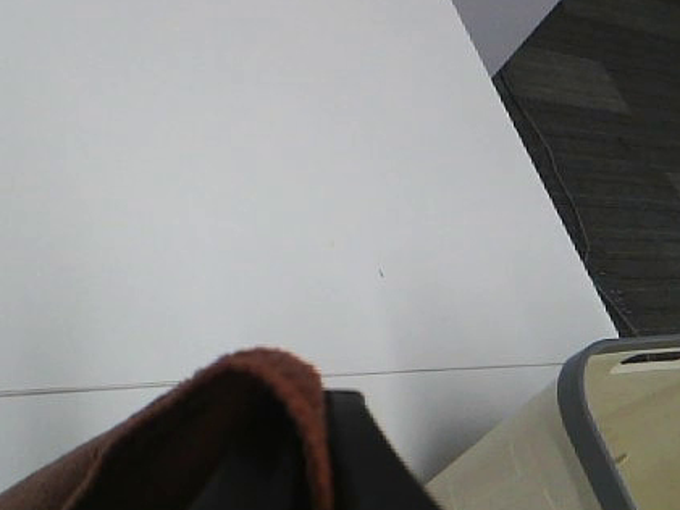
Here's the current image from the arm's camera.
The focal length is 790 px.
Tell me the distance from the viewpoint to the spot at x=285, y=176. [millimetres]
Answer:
approximately 734 mm
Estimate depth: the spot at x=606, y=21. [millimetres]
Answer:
approximately 3165 mm
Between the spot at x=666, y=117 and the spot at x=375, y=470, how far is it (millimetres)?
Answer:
approximately 3135 mm
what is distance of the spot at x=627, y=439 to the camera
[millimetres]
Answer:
approximately 657 mm
